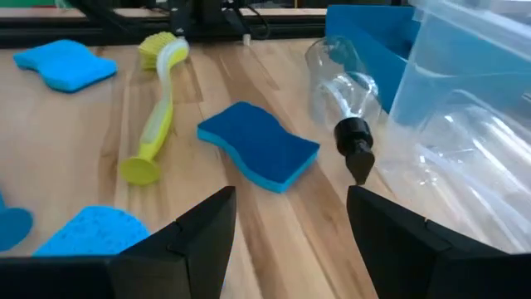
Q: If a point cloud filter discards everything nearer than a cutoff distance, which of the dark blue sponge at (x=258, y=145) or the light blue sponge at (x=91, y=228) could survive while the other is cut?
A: the dark blue sponge
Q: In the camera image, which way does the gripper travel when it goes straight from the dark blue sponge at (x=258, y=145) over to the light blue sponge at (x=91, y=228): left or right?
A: left
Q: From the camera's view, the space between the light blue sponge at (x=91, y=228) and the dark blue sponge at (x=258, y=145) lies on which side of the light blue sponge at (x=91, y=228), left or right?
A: right
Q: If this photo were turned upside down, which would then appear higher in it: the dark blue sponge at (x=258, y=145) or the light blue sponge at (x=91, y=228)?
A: the light blue sponge
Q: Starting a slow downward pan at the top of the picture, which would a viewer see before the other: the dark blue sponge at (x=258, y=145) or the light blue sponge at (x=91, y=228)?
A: the dark blue sponge
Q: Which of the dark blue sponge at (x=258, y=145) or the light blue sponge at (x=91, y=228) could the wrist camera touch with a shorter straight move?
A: the light blue sponge
